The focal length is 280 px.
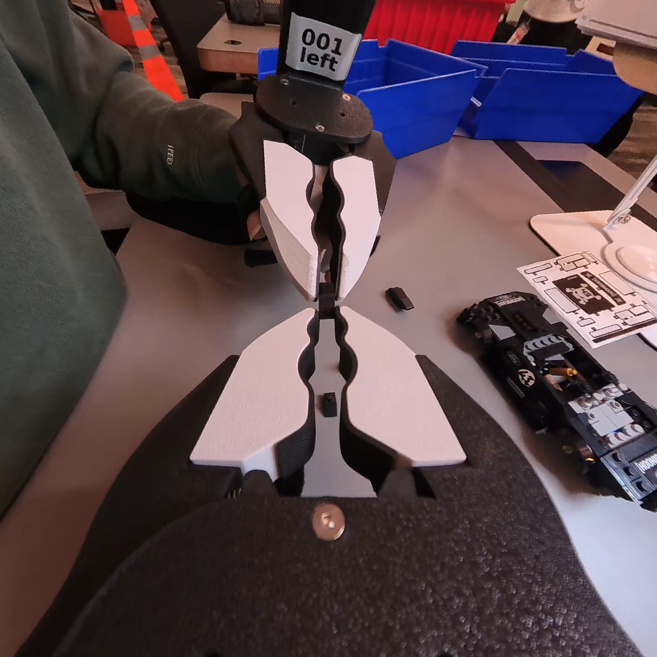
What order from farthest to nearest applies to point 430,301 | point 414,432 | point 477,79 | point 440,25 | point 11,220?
point 440,25 → point 477,79 → point 430,301 → point 11,220 → point 414,432

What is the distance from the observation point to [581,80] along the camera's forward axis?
45.0 cm

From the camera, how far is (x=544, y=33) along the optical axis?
3.118 feet

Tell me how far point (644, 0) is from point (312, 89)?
0.301m

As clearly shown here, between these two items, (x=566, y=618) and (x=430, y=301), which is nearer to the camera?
(x=566, y=618)

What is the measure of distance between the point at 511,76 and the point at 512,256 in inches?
13.63

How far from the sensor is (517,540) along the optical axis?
0.050 m

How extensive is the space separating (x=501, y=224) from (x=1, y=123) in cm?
46.3

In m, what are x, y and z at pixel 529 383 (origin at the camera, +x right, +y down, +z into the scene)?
(0.146, 0.040, 0.200)

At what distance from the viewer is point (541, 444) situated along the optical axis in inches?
7.69

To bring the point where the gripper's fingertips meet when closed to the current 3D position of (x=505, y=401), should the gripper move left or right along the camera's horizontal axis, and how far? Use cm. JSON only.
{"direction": "right", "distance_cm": 13.7}

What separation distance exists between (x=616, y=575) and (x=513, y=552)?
199 millimetres

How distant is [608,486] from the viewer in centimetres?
16.6

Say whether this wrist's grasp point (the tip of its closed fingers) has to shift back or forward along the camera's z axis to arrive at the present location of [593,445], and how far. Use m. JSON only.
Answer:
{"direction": "forward", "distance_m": 0.026}

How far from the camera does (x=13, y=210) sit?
0.537 ft

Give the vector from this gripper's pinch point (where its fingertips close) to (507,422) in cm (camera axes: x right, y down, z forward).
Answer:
(13.2, 7.7, 5.8)

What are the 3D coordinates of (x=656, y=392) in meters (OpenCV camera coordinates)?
(0.270, 0.053, 0.227)

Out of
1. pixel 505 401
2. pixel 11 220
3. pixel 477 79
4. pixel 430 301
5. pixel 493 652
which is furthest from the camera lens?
pixel 477 79

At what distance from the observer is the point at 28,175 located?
177 millimetres

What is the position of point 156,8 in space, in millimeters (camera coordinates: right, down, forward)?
(-424, -789, 679)

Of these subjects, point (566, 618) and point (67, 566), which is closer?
point (566, 618)

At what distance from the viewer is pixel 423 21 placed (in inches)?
22.92

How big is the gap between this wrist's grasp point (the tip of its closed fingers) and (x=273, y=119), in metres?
0.114

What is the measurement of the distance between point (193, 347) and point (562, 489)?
279 millimetres

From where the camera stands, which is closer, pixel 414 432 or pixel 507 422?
pixel 414 432

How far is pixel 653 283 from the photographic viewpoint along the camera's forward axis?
295 millimetres

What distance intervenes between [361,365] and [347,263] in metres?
0.063
